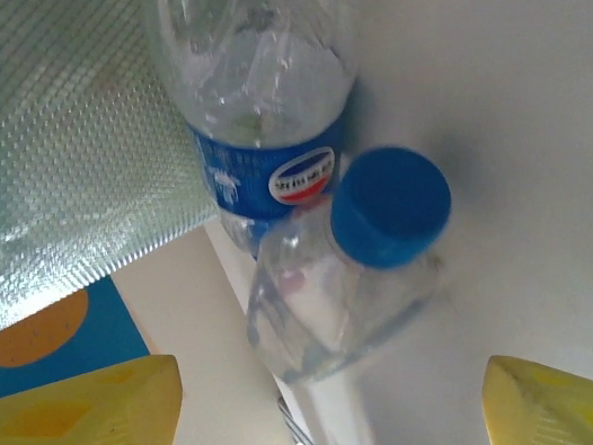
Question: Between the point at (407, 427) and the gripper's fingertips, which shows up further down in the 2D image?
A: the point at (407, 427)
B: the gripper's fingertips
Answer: A: the point at (407, 427)

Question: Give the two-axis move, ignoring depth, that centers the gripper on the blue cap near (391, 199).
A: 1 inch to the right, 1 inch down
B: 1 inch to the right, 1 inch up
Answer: B: 1 inch to the right, 1 inch up

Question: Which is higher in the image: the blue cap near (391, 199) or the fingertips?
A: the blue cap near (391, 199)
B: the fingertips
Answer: A: the blue cap near (391, 199)

